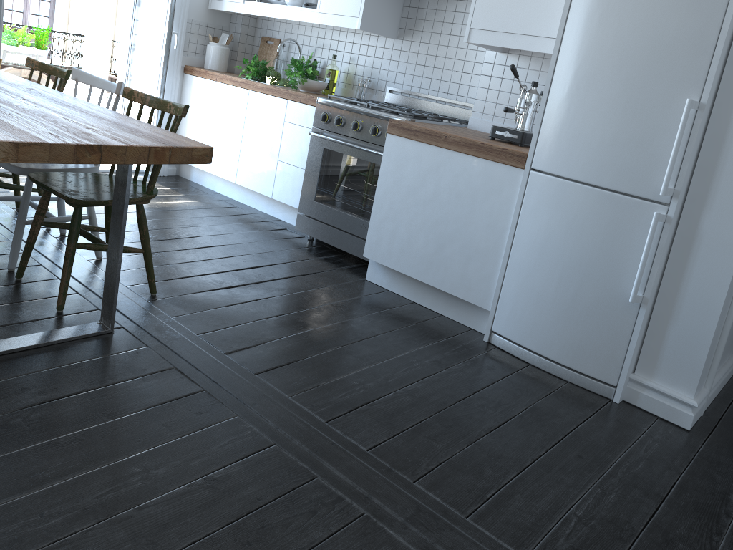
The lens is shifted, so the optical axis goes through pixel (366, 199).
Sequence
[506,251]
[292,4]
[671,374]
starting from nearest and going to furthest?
[671,374], [506,251], [292,4]

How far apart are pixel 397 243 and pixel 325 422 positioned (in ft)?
4.35

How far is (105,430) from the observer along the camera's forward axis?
68.3 inches

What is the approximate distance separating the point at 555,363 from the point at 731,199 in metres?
0.94

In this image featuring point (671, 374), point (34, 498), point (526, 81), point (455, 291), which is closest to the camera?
point (34, 498)

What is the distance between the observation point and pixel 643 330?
2.50 metres

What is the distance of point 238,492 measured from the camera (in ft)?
5.23

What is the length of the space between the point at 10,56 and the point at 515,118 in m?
4.44

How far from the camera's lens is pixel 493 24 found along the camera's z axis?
10.4 ft

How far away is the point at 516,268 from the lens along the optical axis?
2764 millimetres

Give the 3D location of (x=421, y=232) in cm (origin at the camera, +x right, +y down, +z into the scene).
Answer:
(27, 16, 309)

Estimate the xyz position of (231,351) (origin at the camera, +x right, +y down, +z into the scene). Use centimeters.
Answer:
(-50, 56, 233)

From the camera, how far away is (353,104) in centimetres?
361

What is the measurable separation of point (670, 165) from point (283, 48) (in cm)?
322

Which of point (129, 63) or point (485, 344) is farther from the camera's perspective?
point (129, 63)

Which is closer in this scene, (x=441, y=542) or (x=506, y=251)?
(x=441, y=542)

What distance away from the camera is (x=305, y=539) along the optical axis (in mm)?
1481

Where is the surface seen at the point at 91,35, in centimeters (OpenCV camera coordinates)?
(-543, -325, 1247)

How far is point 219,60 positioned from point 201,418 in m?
3.49

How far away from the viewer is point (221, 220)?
4040mm

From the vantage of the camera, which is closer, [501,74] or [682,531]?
[682,531]

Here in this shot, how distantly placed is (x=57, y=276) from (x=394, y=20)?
2.56m

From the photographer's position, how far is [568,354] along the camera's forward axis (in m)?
2.61
